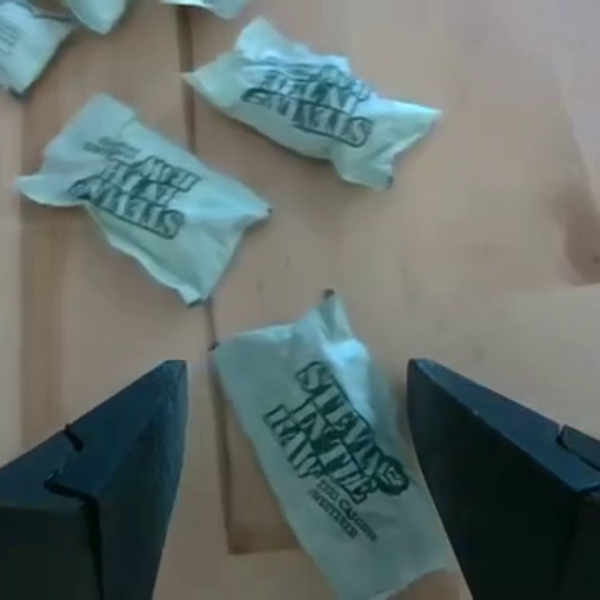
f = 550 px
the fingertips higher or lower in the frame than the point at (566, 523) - higher
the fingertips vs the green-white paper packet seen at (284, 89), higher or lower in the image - lower
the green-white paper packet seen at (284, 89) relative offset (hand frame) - 0.2 inches left, 2.2 inches up and 1.4 inches forward
